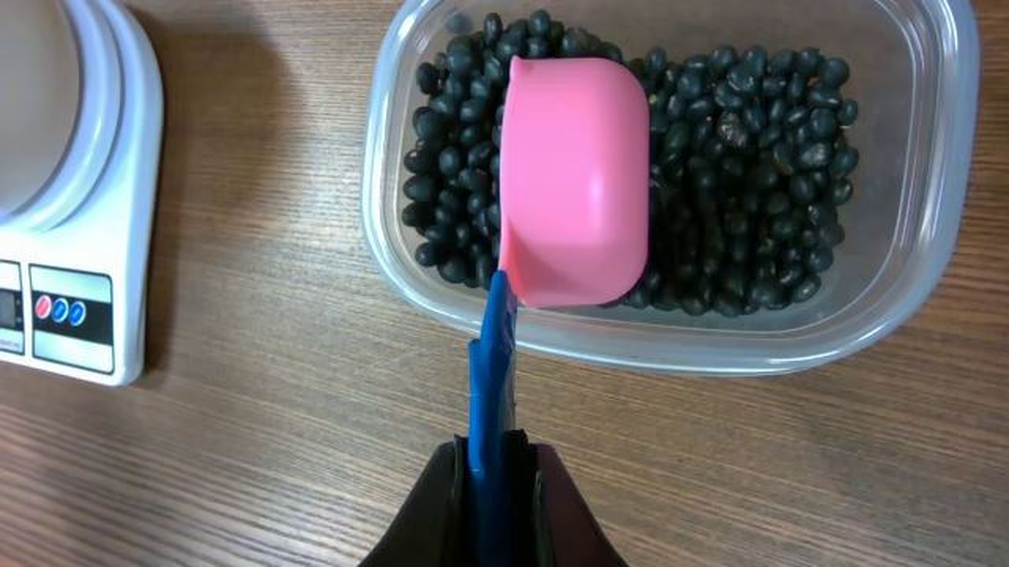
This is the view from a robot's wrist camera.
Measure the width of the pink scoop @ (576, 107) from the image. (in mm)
Best guess: 36 mm.
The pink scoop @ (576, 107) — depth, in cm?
Roughly 12.3 cm.
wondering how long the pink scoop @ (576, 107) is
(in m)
About 0.062 m.
